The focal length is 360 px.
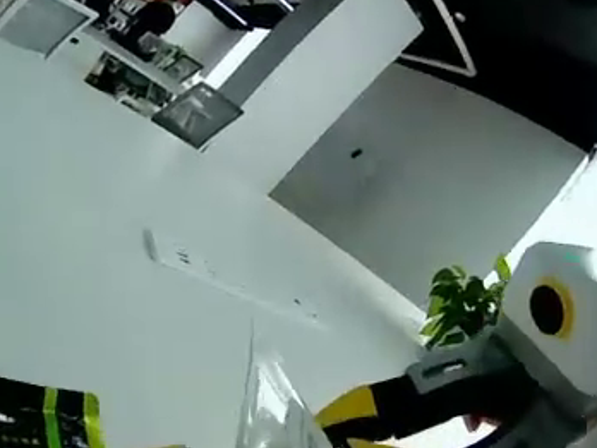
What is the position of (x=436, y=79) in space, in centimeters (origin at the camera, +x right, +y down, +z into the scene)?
(148.3, -158.5, 349.4)

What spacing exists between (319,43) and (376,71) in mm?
619

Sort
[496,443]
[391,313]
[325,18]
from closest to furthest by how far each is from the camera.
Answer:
[496,443] < [391,313] < [325,18]

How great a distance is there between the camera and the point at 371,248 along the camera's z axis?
3.04 m

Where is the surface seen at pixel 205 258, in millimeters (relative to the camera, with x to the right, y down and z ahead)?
(-108, 39, 410)

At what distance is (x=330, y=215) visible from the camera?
136.11 inches

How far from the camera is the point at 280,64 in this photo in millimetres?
2603

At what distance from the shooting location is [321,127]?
3.06 meters

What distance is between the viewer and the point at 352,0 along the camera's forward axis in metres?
2.56

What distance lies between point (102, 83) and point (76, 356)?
11.227 feet

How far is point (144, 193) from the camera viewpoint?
0.44 meters

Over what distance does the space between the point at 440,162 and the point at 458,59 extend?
1272mm

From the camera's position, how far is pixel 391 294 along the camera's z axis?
141.1 cm

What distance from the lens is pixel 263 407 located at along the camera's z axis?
120 millimetres

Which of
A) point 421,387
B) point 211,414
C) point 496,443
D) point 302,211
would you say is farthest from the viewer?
point 302,211

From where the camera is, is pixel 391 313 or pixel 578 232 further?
pixel 578 232

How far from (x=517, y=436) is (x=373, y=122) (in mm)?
3810

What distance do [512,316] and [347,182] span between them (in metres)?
3.41

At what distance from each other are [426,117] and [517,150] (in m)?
1.00

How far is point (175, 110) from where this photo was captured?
2.03 metres

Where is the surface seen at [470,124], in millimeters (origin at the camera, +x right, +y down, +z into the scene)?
(1584, -961, 3001)

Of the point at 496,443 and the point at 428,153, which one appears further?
the point at 428,153
